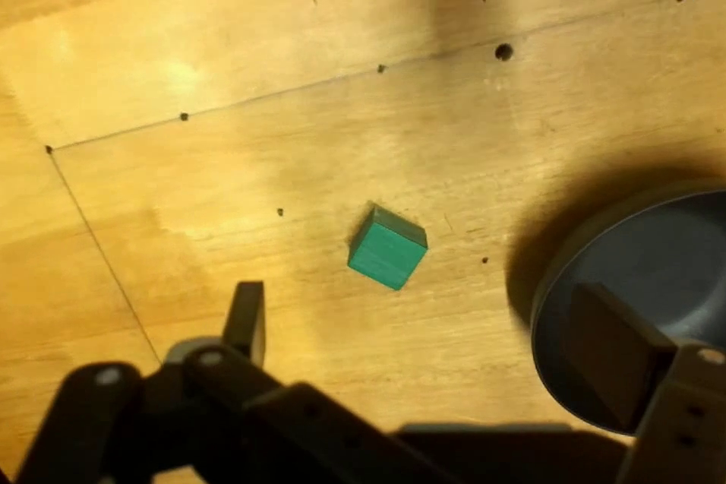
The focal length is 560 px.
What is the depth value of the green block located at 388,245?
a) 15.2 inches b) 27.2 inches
a
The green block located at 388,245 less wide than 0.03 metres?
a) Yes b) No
b
